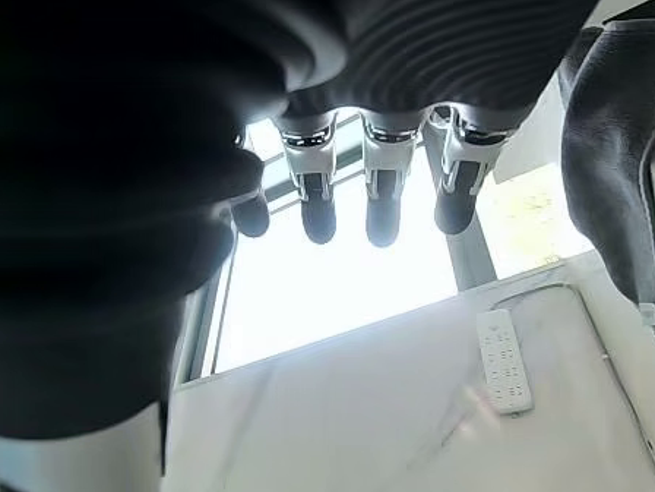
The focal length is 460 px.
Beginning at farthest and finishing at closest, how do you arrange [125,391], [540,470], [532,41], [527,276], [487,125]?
[527,276]
[540,470]
[487,125]
[532,41]
[125,391]

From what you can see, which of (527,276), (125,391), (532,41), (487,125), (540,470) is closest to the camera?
(125,391)

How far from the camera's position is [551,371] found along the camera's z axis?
2.589ft

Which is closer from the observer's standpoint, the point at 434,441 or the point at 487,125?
the point at 487,125

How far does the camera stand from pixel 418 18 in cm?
8.1

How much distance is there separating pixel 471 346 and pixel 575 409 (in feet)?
0.685

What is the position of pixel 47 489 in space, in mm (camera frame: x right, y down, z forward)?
(-39, 34, 63)

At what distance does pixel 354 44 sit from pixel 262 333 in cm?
119.7

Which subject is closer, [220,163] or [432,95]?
[220,163]

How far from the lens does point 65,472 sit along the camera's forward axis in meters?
0.063

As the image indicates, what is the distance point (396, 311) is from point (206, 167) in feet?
3.209

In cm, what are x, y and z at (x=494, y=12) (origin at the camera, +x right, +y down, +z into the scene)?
(2.8, -3.8, 8.0)

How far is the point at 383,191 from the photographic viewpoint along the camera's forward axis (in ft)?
0.588

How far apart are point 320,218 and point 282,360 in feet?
3.114

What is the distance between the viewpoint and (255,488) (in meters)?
0.919

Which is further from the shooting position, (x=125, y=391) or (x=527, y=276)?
(x=527, y=276)

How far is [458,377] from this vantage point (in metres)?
0.860

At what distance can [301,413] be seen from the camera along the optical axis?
97.1 centimetres

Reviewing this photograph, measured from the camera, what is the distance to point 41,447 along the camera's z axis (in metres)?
0.060

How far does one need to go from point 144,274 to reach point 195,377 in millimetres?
1269

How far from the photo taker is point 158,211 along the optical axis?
5.9cm

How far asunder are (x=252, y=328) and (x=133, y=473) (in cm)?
121.3

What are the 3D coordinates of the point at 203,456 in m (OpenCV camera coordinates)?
(-0.285, 0.484, 1.024)
